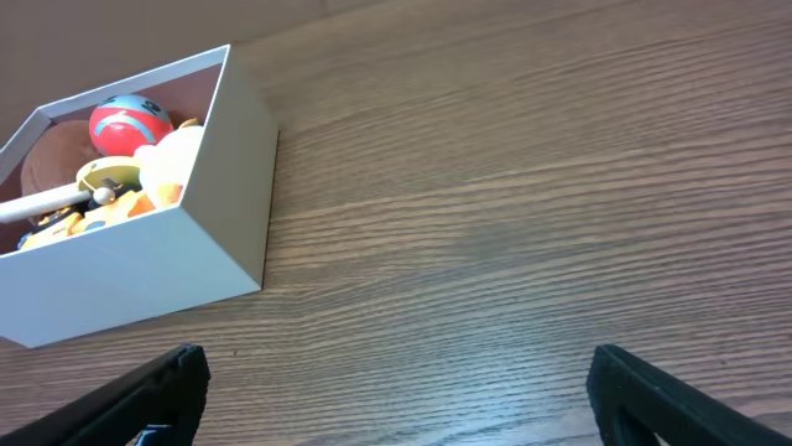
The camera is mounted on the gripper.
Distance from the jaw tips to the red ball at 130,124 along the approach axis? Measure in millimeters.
It's 242 mm.
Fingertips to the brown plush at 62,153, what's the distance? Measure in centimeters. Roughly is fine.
Estimated at 35 cm.
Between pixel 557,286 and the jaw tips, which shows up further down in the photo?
In the photo, the jaw tips appear further down.
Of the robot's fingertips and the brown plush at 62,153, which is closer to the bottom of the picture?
The robot's fingertips are closer to the bottom edge than the brown plush at 62,153.
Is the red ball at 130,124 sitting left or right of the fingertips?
For the red ball at 130,124, it's left.
